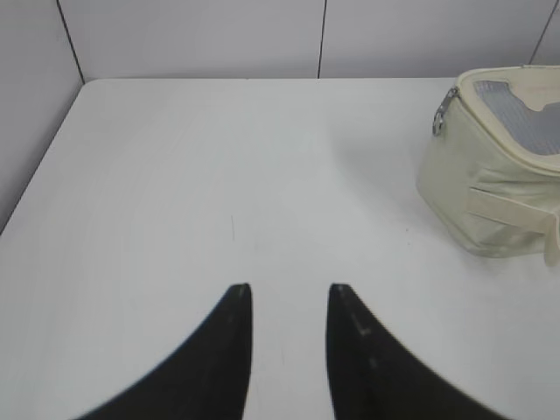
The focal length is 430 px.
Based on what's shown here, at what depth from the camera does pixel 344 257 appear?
17.81 inches

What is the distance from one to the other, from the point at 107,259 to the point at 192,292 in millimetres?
102

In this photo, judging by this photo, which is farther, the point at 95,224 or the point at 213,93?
the point at 213,93

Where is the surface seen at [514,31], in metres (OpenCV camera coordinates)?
(0.397, -0.278, 0.737)

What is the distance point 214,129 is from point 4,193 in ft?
0.888

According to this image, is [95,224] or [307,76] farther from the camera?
[307,76]

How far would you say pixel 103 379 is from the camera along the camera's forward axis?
1.179ft

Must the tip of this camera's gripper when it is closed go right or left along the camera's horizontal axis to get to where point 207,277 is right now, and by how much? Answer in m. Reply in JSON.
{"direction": "left", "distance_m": 0.075}

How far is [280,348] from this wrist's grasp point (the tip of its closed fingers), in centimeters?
27.7

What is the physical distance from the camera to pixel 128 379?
35.9cm

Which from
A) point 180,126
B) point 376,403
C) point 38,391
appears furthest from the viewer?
point 180,126

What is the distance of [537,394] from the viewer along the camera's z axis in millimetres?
354

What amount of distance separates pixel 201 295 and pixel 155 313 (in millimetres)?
45

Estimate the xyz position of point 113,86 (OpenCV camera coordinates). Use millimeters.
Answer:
(-271, -179, 706)

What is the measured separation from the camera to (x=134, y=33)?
0.679 meters

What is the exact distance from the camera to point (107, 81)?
2.346 ft

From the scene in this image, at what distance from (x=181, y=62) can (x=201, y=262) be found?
1.331ft

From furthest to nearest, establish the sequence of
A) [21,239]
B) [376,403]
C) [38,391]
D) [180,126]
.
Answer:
[180,126]
[21,239]
[38,391]
[376,403]

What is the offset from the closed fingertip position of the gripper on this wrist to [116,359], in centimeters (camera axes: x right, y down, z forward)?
(-14.2, 10.5, 25.2)

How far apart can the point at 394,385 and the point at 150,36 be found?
0.710m

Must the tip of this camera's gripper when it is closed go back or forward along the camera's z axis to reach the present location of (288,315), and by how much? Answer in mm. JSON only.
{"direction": "forward", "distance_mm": 283}

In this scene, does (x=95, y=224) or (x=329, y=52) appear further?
(x=329, y=52)

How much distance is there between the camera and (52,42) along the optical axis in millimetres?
628

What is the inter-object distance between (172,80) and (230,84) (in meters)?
0.098

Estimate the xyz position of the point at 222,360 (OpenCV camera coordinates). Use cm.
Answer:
(-1.0, 3.0, 7.9)

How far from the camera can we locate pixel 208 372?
75 mm

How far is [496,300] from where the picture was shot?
0.418m
